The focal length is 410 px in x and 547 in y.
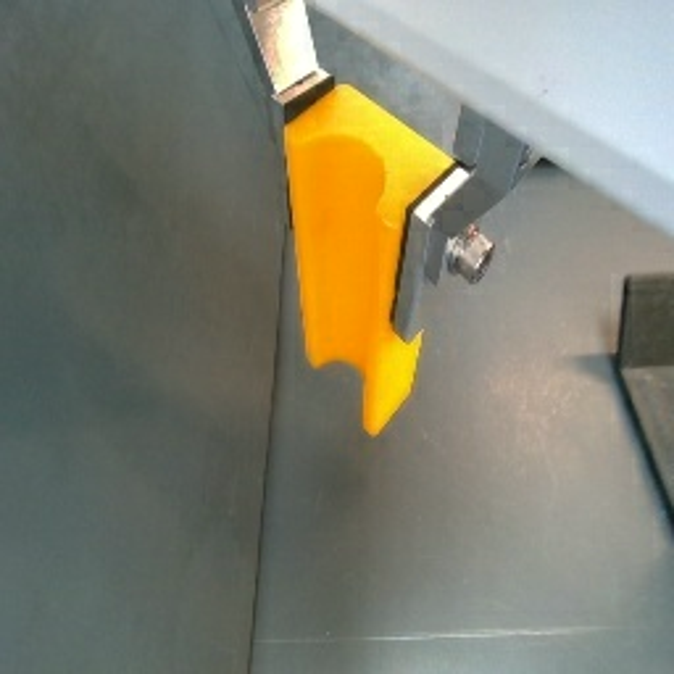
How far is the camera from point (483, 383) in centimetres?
24.6

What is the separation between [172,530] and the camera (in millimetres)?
172

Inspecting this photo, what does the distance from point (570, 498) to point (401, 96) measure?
0.789ft

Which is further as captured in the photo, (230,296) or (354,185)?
(230,296)

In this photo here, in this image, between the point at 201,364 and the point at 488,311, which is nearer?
the point at 201,364

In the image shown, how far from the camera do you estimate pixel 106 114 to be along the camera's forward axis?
0.211m

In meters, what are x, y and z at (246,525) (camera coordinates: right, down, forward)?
(-0.040, 0.068, 0.200)

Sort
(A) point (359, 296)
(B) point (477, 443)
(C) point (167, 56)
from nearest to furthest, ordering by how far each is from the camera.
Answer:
(A) point (359, 296), (B) point (477, 443), (C) point (167, 56)

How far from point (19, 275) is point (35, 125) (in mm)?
59

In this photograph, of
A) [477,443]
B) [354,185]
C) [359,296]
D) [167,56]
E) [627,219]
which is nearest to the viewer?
[354,185]

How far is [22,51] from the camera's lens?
187 mm

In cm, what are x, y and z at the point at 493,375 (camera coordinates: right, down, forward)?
(9.9, 1.6, 24.9)

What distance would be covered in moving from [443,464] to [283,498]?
0.088m

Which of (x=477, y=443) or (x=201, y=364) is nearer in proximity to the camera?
(x=201, y=364)

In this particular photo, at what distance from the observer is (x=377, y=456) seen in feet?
0.751

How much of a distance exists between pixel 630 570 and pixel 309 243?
19.4 centimetres

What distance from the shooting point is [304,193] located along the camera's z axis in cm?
13.9

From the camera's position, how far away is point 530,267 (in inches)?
11.25

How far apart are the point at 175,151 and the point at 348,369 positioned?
141mm

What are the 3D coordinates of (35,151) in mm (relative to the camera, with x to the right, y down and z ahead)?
(-128, -61, 177)

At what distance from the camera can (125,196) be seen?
20.5cm

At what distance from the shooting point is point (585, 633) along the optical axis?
0.187 meters

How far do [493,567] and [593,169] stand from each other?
0.178 metres
